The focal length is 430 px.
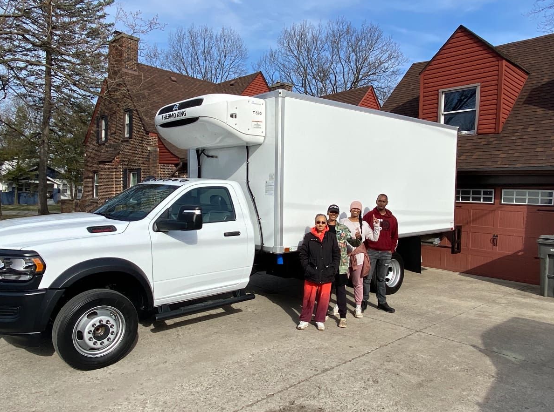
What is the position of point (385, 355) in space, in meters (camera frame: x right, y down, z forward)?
(1.22, 1.68, 4.81)

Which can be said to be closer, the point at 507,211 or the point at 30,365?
the point at 30,365

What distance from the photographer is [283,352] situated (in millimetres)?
4845

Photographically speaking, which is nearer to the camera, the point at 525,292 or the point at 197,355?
the point at 197,355

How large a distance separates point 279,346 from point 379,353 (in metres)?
1.14

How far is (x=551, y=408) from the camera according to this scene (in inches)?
147

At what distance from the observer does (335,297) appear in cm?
726

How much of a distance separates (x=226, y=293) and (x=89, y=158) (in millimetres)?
21331

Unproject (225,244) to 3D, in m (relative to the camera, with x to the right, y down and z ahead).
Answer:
(-0.64, 0.48, 5.30)

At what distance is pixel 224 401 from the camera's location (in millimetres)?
3718

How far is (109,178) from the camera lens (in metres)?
21.7

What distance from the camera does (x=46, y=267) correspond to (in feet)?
13.1

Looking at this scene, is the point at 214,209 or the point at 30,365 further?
the point at 214,209

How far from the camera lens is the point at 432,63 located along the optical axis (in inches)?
468

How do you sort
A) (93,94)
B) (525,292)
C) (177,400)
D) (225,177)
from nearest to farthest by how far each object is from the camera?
(177,400)
(225,177)
(525,292)
(93,94)

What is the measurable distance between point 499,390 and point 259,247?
3.16 m

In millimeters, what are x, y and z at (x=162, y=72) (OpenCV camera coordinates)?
(-6174, -7249, 23258)

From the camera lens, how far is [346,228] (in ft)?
19.1

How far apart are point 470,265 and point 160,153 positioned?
14085mm

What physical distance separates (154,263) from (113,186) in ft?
59.8

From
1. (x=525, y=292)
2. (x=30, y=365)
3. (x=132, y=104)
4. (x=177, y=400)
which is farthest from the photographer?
(x=132, y=104)

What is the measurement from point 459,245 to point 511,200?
1.57 m

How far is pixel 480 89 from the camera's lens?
1082 cm
